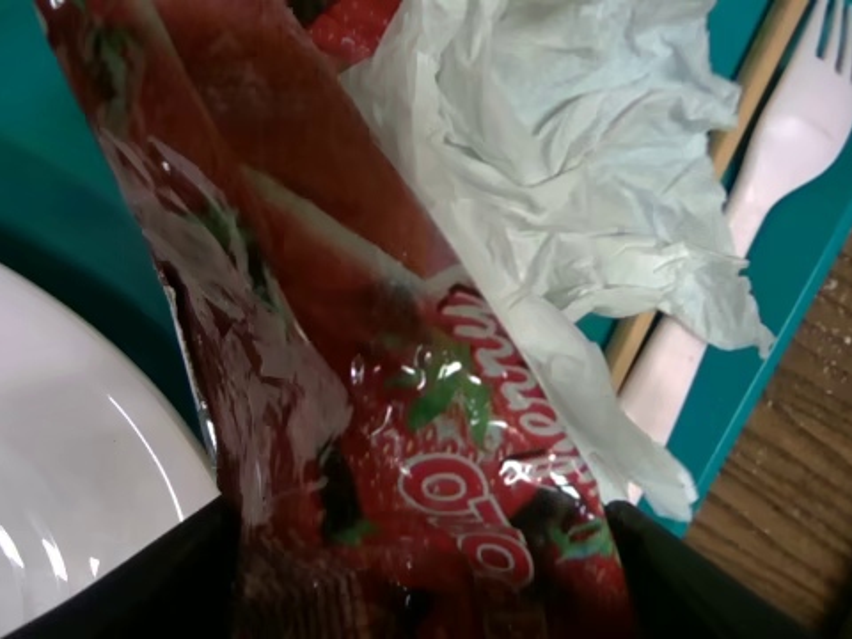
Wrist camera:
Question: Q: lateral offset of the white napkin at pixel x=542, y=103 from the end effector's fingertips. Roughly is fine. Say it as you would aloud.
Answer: Right: one inch

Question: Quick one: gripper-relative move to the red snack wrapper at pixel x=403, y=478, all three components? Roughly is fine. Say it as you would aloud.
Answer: Left: zero inches / up: one inch / back: one inch

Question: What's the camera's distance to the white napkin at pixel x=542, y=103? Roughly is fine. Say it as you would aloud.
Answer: Four inches

